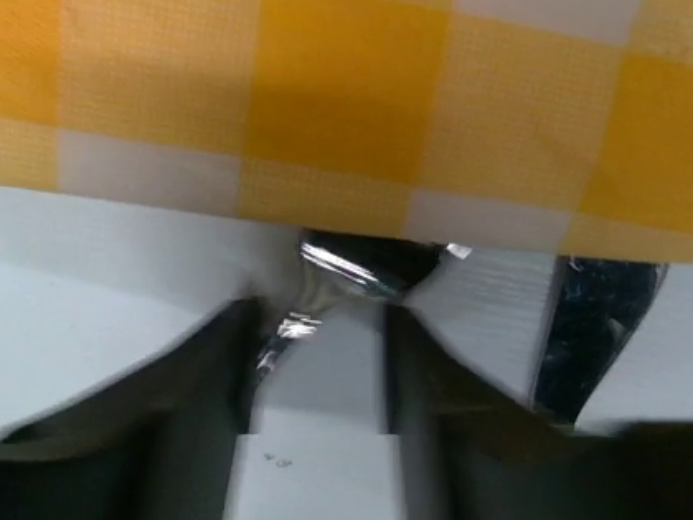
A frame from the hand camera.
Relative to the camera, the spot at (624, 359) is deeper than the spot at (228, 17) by 6.7 centimetres.
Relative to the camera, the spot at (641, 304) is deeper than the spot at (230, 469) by 2.3 centimetres.
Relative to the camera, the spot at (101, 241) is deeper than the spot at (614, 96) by 4.0 centimetres.
